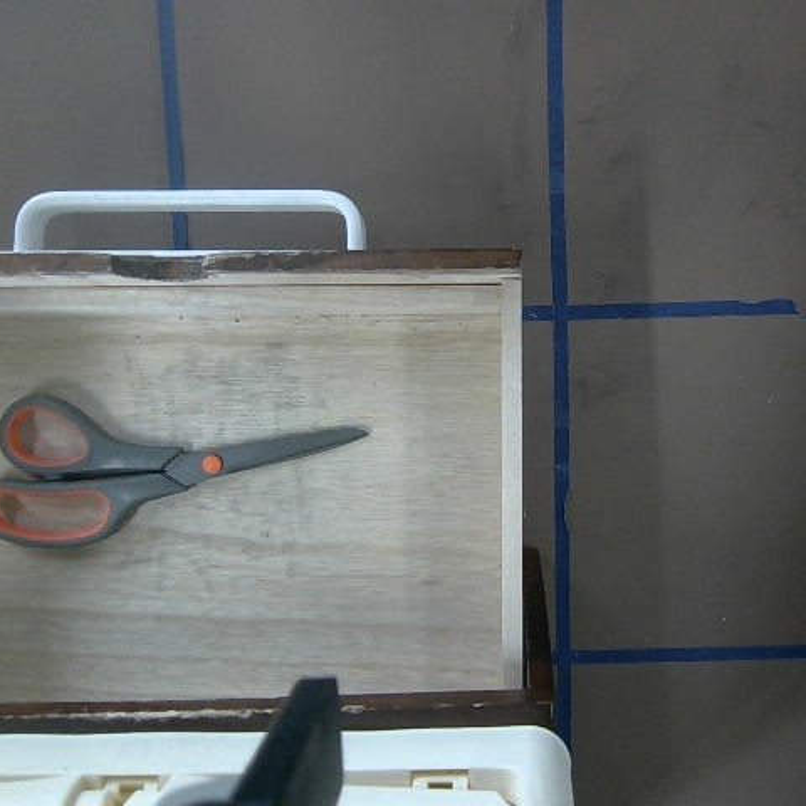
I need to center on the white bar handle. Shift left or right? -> left
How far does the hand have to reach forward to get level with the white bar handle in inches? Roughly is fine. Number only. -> 9
